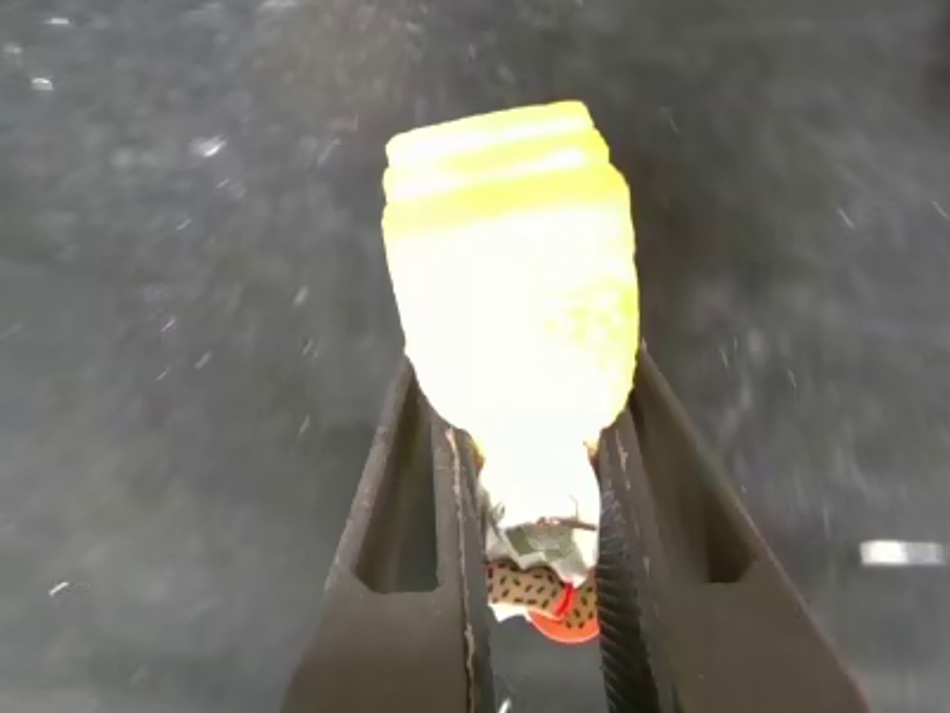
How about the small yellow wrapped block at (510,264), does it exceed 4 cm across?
No.
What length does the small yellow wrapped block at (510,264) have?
Around 4.9 cm.
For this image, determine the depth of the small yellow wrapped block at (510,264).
Around 8.2 cm.
